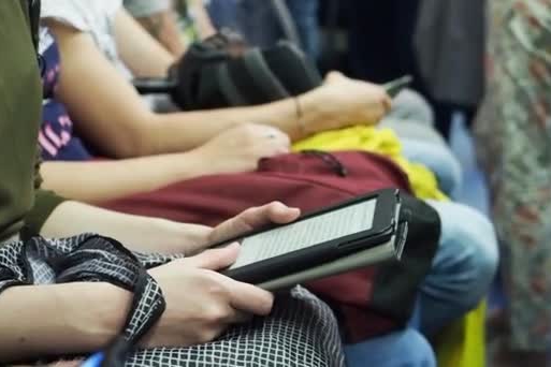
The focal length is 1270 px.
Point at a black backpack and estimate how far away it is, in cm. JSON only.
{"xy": [235, 75], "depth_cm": 162.9}
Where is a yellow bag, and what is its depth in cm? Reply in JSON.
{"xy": [377, 147], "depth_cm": 157.6}
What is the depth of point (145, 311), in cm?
112.3
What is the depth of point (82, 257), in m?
1.188
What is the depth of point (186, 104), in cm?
167.5
